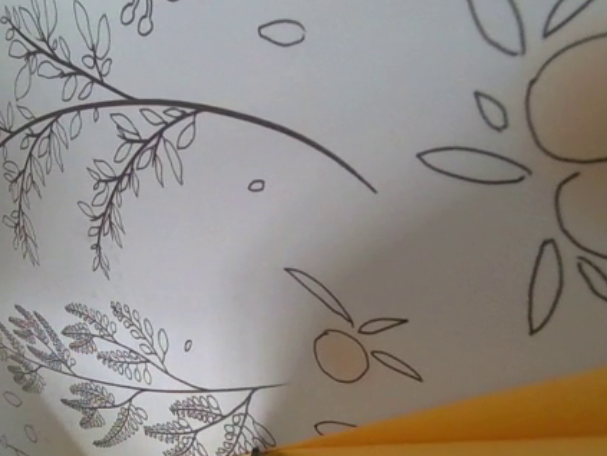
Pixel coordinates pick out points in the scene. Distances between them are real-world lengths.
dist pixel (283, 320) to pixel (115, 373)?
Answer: 51 millimeters
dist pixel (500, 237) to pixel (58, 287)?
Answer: 95 millimeters
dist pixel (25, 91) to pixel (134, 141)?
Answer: 33 millimeters
